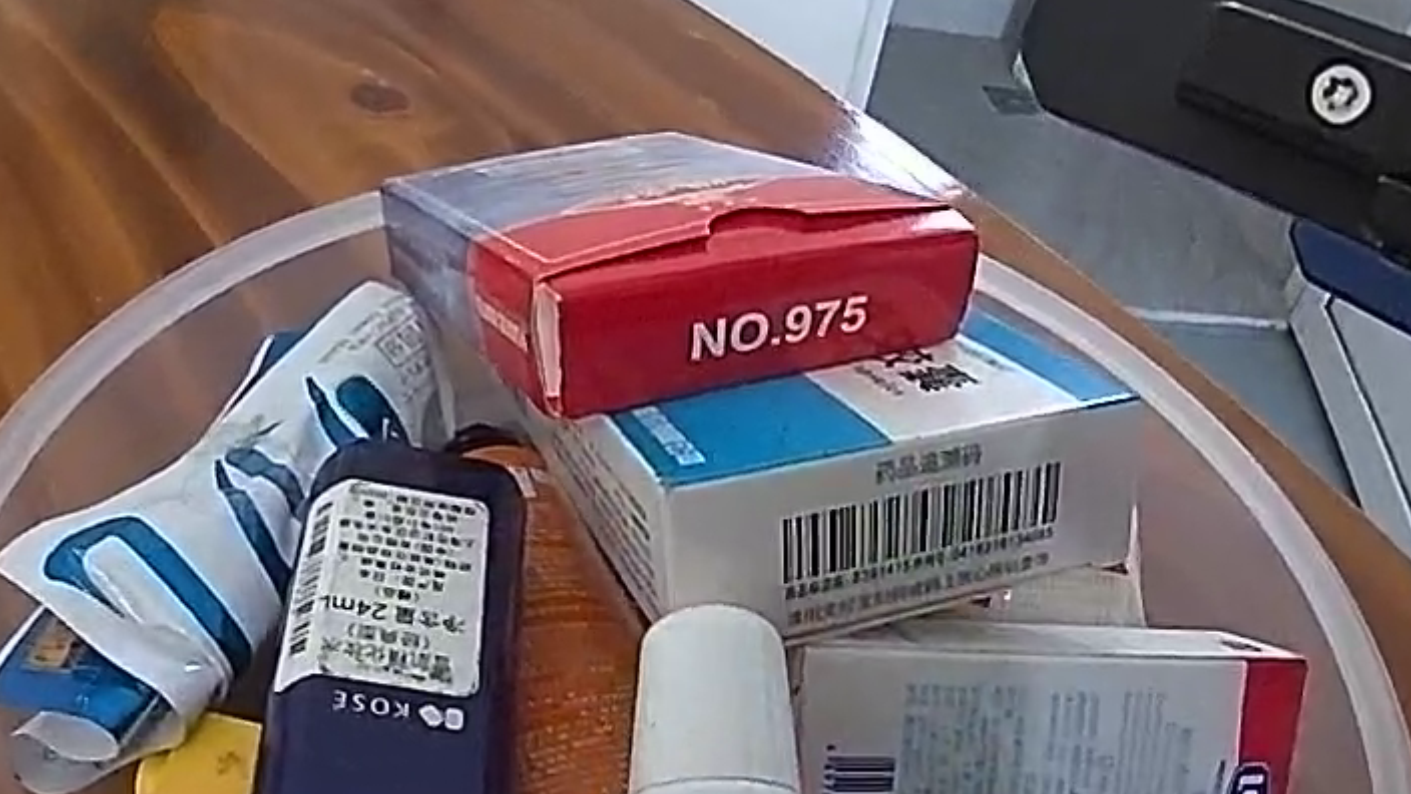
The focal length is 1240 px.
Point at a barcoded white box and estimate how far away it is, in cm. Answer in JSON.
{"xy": [840, 498], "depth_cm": 13.5}
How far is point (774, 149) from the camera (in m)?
0.312
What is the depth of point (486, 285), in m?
0.152
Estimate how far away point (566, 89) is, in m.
0.319
